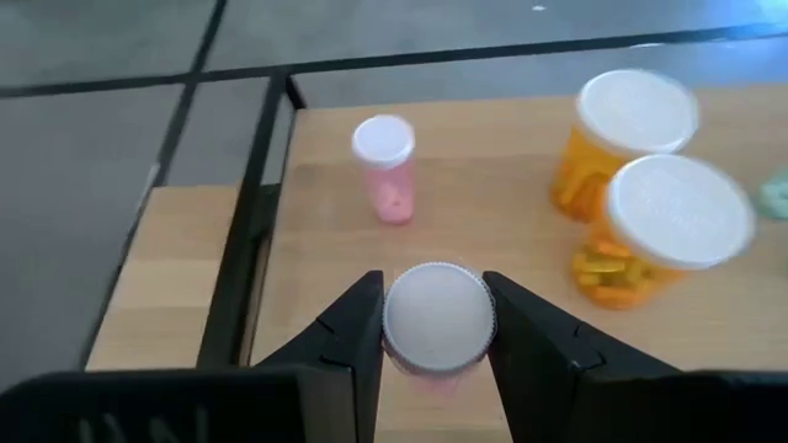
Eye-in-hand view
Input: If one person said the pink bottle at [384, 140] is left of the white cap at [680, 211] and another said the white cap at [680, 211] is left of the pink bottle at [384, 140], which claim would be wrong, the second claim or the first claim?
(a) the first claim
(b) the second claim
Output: (b) the second claim
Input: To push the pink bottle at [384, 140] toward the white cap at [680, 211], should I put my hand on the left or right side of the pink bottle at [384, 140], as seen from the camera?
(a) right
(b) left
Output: (b) left
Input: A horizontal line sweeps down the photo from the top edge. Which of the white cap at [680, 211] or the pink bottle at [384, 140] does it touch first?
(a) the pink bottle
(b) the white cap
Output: (a) the pink bottle
